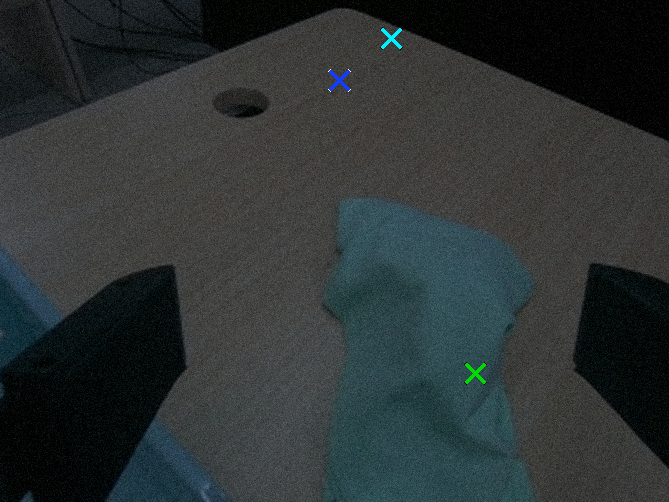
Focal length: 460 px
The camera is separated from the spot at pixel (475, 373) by 183 millimeters.
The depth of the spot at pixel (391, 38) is 519 millimeters.
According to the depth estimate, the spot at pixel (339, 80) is 446 millimeters from the camera.
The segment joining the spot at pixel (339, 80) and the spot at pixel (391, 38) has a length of 122 millimeters.
